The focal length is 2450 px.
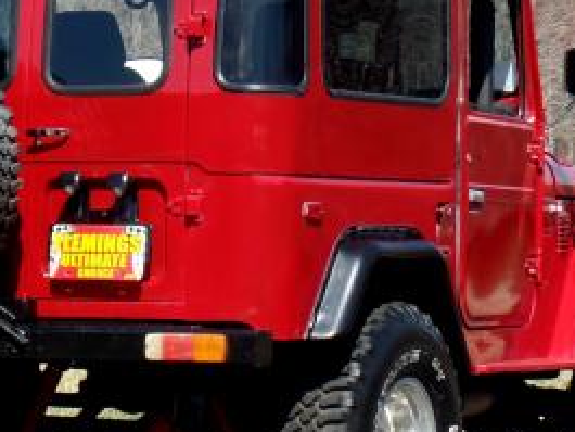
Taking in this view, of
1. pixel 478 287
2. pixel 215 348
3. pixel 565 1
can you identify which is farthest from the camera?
pixel 565 1

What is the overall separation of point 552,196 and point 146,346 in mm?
2811

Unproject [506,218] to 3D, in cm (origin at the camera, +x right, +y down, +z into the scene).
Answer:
(91, 1, 1018)

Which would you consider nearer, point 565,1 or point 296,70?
point 296,70

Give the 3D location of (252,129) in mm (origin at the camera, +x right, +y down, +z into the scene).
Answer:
(-122, -304, 8580)

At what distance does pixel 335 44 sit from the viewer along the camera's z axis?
8965 mm

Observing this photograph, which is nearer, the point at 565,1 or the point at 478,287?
the point at 478,287

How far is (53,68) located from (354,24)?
3.70 ft

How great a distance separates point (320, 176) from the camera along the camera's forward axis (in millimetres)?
8750

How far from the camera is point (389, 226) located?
9.13 metres

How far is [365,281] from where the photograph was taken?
875 centimetres

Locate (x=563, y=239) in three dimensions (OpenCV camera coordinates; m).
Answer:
(1.20, 0.10, 10.72)

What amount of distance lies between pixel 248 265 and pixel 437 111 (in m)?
1.41

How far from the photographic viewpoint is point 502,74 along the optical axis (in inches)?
409

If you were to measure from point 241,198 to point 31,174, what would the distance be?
0.82 metres

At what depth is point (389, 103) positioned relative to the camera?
364 inches

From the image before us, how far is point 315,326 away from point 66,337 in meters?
0.87

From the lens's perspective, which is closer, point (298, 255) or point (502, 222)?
point (298, 255)

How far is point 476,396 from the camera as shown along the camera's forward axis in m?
10.3

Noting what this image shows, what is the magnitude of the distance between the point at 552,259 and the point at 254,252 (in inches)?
95.8

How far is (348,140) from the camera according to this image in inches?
352

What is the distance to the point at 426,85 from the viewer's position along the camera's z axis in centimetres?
957

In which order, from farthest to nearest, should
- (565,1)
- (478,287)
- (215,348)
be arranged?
(565,1)
(478,287)
(215,348)
